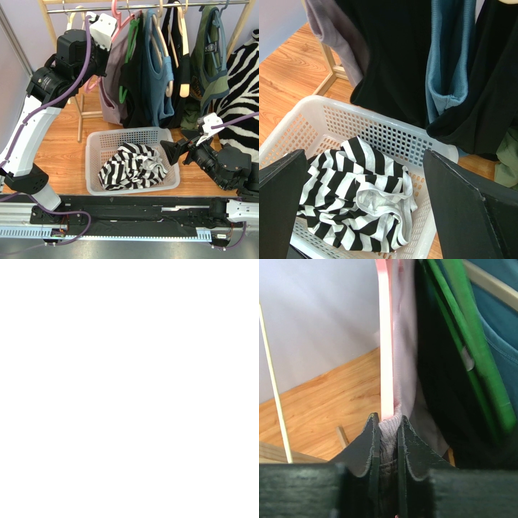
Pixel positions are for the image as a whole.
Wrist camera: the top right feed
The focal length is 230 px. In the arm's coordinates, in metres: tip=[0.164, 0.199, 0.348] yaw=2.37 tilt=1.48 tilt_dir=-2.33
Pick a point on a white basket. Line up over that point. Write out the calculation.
White basket: at (316, 108)
Going straight down, the gripper lands at: (393, 237)
Offset right in the picture ≈ -0.153 m
Offset up in the picture ≈ 0.262 m
Picture right, in the arm's axes = (cos(yaw), sin(yaw)) = (cos(2.37), sin(2.37)) = (-0.717, 0.697)
Picture up, in the arm's axes = (-sin(yaw), cos(yaw)) = (-0.697, -0.717)
Move = offset right × picture right + offset up × picture up = -0.153 × (-0.717, 0.697) + 0.262 × (-0.697, -0.717) = (-0.073, -0.294) m
Target = tip + move = (0.164, 0.199) + (-0.073, -0.294) = (0.091, -0.095) m
Length of the move = √((-0.073)² + (-0.294)²) = 0.303 m
Lined up already (within 0.02 m)? 0.303 ≥ 0.02, so no
